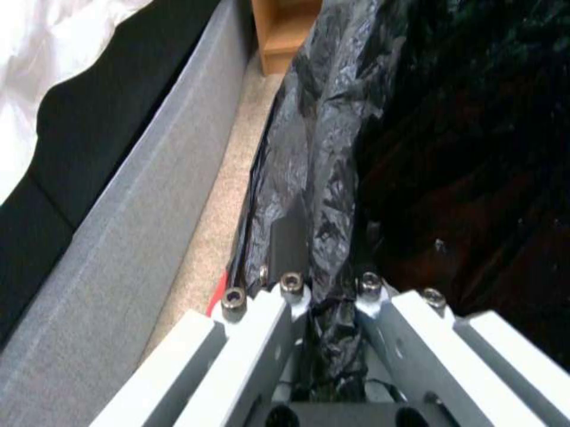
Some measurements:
Q1. If I'm looking through this camera, how far away is point [469, 328]?
[1] 33.1 cm [2] 20.3 cm [3] 7.6 cm [4] 12.4 cm
A1. 3

Q2. How much distance separates the camera from point [73, 403]?
[1] 16.9 cm [2] 73.3 cm [3] 35.2 cm [4] 152.6 cm
A2. 3

Q3. Tell me the distance from the viewpoint to point [336, 322].
[1] 5.2 cm [2] 16.3 cm [3] 9.2 cm [4] 2.9 cm
A3. 3

Q4. Guess how far point [126, 232] is from the lens.
[1] 20.2 cm [2] 43.0 cm [3] 4.5 cm [4] 9.5 cm
A4. 2

Q5. point [509, 169] or point [373, 106] nearer to camera
[1] point [509, 169] [2] point [373, 106]
A5. 2

Q6. In this photo, does point [93, 76] lie less than 20 cm from the point the shot was taken from?
[1] Yes [2] No
A6. 2

Q7. What distance is there between point [373, 106] and point [126, 232]?
[1] 42.3 cm [2] 24.2 cm
A7. 1

